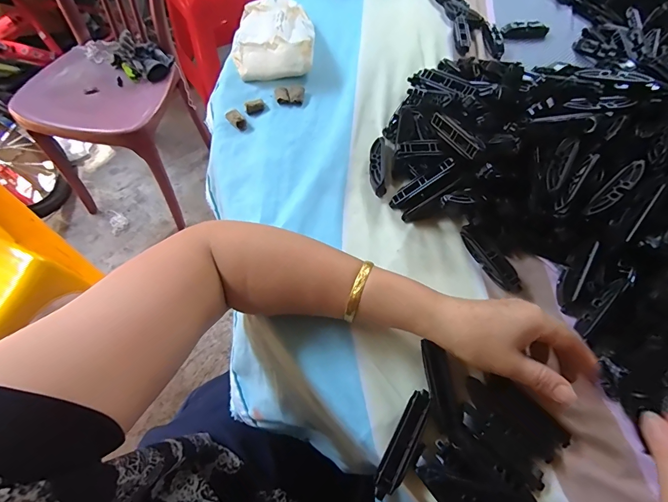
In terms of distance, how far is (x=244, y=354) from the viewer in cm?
41.6

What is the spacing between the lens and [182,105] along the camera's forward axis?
152.0cm

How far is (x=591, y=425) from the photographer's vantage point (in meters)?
0.294

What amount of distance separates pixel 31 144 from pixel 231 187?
1.565 m

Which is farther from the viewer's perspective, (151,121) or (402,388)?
(151,121)

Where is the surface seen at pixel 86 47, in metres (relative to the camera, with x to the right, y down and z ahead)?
(-0.786, -0.649, 1.200)

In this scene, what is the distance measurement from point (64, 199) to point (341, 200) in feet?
4.949

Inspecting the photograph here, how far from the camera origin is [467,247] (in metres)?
0.374

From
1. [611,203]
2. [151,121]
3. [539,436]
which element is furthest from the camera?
[151,121]

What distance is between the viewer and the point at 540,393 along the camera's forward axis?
260 millimetres

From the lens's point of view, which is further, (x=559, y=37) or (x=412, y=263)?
(x=559, y=37)

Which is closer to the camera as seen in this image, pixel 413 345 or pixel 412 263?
pixel 413 345

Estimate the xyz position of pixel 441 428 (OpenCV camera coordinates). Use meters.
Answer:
(0.087, 0.141, 0.288)

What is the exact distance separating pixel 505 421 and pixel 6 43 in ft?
6.726

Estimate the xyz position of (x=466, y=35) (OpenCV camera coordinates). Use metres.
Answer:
(0.201, -0.324, 0.536)

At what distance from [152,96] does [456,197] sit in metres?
1.095

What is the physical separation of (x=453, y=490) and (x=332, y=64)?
1.686 feet

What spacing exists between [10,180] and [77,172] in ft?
0.712

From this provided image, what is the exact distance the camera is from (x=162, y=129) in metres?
1.572

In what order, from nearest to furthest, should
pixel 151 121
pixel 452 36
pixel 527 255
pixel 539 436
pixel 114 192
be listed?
1. pixel 539 436
2. pixel 527 255
3. pixel 452 36
4. pixel 151 121
5. pixel 114 192

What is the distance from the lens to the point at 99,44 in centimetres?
120.7

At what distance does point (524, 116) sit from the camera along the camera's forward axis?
0.366 meters

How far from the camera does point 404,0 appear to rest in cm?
60.7
